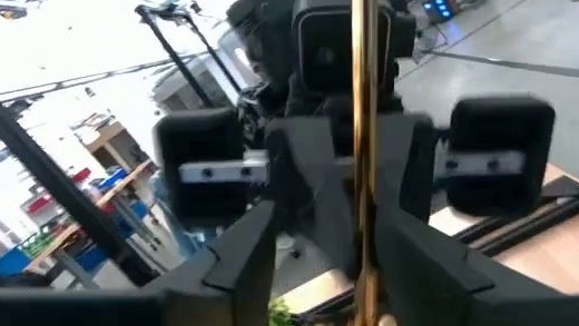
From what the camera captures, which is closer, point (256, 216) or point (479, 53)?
point (256, 216)

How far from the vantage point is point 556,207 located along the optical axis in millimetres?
600

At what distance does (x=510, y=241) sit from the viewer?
612mm

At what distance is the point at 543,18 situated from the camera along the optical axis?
3.70m

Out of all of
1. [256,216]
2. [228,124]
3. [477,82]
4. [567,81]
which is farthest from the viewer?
[477,82]

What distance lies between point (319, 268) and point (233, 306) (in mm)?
2412

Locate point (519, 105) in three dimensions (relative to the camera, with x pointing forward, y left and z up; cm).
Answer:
(18.3, -11.8, 3.0)

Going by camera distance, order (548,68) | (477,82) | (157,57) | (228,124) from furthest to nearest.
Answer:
(157,57)
(477,82)
(548,68)
(228,124)

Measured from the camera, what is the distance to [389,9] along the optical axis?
0.589ft

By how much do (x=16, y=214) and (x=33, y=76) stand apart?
1.66 metres

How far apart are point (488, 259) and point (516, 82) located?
347.0cm

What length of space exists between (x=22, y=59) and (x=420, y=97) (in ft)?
14.91

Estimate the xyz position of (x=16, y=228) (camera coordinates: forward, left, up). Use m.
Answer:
(4.143, 3.111, -0.748)

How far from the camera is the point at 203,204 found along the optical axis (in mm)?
195

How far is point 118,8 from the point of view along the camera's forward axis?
443.6 cm

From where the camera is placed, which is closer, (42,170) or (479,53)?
(42,170)

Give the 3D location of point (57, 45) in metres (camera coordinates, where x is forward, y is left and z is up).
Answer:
(4.336, 2.793, 1.420)

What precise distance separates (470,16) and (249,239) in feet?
20.05

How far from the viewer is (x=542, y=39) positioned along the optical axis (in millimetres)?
3309

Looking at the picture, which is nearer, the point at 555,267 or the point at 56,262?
the point at 555,267

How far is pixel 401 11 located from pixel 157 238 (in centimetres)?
529.3

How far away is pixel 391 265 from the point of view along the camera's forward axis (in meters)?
0.09

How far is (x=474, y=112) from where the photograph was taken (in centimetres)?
17.9
